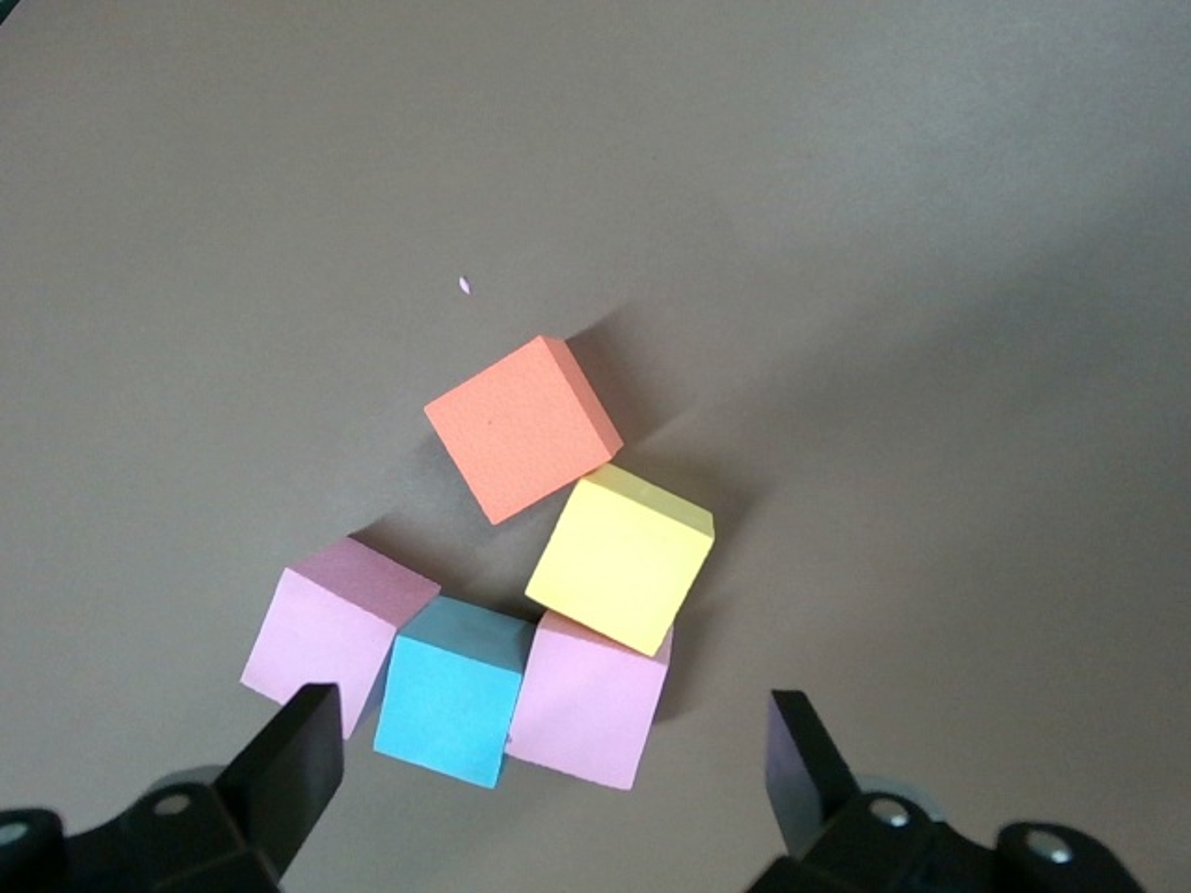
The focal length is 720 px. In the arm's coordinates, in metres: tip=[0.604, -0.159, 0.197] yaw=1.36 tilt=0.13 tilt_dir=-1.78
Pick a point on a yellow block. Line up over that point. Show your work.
Yellow block: pixel (629, 544)
Where the gripper would land: (622, 570)
Error right in the image ≈ 0.004 m
Error up in the image ≈ 0.011 m
Image right, in the arm's axes = (cos(yaw), sin(yaw)) = (cos(1.36), sin(1.36)) = (0.209, 0.978)
Image up, in the arm's axes = (-sin(yaw), cos(yaw)) = (-0.978, 0.209)
Move = error right · image right + error up · image up = 0.004 · (0.209, 0.978) + 0.011 · (-0.978, 0.209) = (-0.010, 0.006) m
New position = tip + move = (0.604, -0.159) + (-0.010, 0.006) = (0.594, -0.153) m
Length of the move = √((-0.010)² + 0.006²) = 0.012 m
Already lined up (within 0.02 m)? 0.012 < 0.02, so yes
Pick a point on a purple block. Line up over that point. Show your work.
Purple block: pixel (341, 605)
Where the gripper would land: (622, 570)
Error right in the image ≈ -0.129 m
Error up in the image ≈ -0.018 m
Image right, in the arm's axes = (cos(yaw), sin(yaw)) = (cos(1.36), sin(1.36)) = (0.209, 0.978)
Image up, in the arm's axes = (-sin(yaw), cos(yaw)) = (-0.978, 0.209)
Move = error right · image right + error up · image up = -0.129 · (0.209, 0.978) + (-0.018) · (-0.978, 0.209) = (-0.009, -0.130) m
New position = tip + move = (0.604, -0.159) + (-0.009, -0.130) = (0.595, -0.289) m
Length of the move = √((-0.009)² + (-0.130)²) = 0.130 m
Already lined up (within 0.02 m)? 0.130 ≥ 0.02, so no
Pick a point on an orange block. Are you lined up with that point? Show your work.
Orange block: pixel (523, 428)
Where the gripper would land: (622, 570)
Error right in the image ≈ -0.040 m
Error up in the image ≈ 0.061 m
Image right, in the arm's axes = (cos(yaw), sin(yaw)) = (cos(1.36), sin(1.36)) = (0.209, 0.978)
Image up, in the arm's axes = (-sin(yaw), cos(yaw)) = (-0.978, 0.209)
Move = error right · image right + error up · image up = -0.040 · (0.209, 0.978) + 0.061 · (-0.978, 0.209) = (-0.068, -0.026) m
New position = tip + move = (0.604, -0.159) + (-0.068, -0.026) = (0.536, -0.185) m
Length of the move = √((-0.068)² + (-0.026)²) = 0.073 m
Lined up (within 0.02 m)? 0.073 ≥ 0.02, so no
